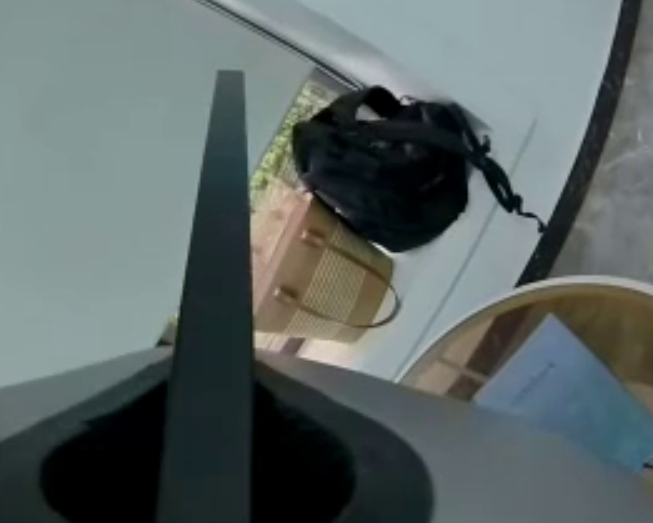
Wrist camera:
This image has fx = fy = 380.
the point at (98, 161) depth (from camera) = 32.0 inches
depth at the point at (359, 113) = 31.1 inches
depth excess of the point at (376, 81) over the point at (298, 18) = 6.5 inches
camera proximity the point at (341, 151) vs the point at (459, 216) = the point at (341, 151)
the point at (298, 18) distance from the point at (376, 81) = 10.2 inches
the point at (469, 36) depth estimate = 30.4 inches
